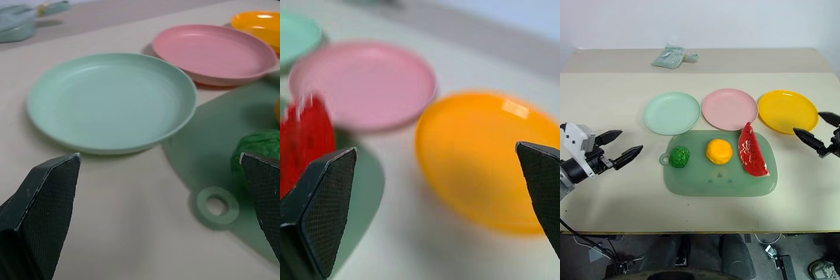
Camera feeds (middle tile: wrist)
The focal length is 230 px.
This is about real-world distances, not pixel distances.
Operator: Quick check: how far is pixel (436, 136) from pixel (434, 165)? Tell me briefly.
Robot: Just about 4.4 centimetres.
Operator: I want to know how far pixel (436, 136) is from the camera. Tell me briefly.
Robot: About 28.1 centimetres from the camera.
Operator: Is pixel (408, 160) more distant from the camera than 40 centimetres?
Robot: No
Operator: Estimate how far from the lens pixel (390, 83) is. Tell me briefly.
Robot: I'd estimate 34.7 centimetres.
Operator: which of pixel (434, 165) and pixel (544, 138) does the camera see from farther away
Tell me briefly.
Robot: I think pixel (544, 138).
Operator: What is the Euclidean distance between pixel (390, 83) and pixel (349, 165)? Tell me briefly.
Robot: The distance is about 27.3 centimetres.
Operator: how far away is pixel (415, 269) from the camera in this shot
Tell me briefly.
Robot: About 18.7 centimetres.
Operator: Judge whether pixel (349, 165) lies more than 4 centimetres away from the camera.
Robot: Yes
